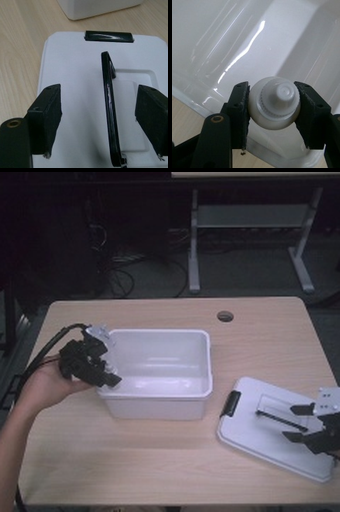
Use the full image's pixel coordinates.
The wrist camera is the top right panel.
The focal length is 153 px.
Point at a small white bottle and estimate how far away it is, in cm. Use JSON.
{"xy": [274, 106], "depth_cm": 8.0}
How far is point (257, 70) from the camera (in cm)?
23.9
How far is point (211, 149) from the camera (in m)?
0.053
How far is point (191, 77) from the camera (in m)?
0.235
